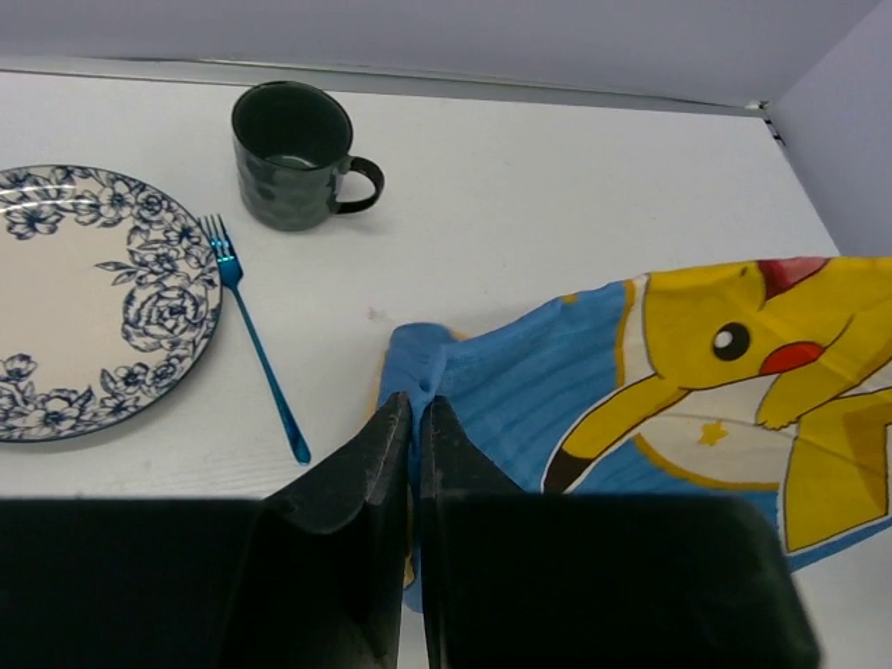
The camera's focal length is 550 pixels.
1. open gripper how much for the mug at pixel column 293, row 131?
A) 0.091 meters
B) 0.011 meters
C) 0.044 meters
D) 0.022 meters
A) 0.091 meters
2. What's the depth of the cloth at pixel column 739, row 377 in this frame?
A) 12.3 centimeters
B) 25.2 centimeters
B) 25.2 centimeters
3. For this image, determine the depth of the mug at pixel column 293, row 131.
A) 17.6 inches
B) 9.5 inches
A) 17.6 inches
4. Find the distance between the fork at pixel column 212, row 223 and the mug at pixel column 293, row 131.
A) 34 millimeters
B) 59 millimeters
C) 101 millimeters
C) 101 millimeters
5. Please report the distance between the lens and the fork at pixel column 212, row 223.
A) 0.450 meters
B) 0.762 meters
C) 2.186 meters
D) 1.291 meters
A) 0.450 meters
